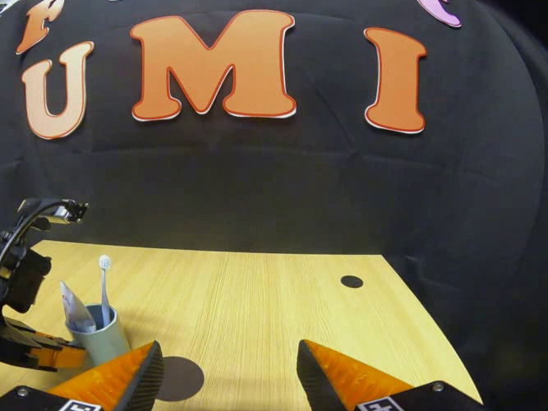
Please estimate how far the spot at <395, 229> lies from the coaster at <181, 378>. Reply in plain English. roughly 57.8 cm
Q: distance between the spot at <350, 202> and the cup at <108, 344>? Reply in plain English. It's about 54.8 cm.
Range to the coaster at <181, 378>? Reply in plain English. Roughly 25.3 cm.
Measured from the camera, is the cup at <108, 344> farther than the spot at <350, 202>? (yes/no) no
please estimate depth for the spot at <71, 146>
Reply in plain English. Looks like 52.1 cm.
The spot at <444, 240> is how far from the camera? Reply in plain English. Looks like 61.8 cm.
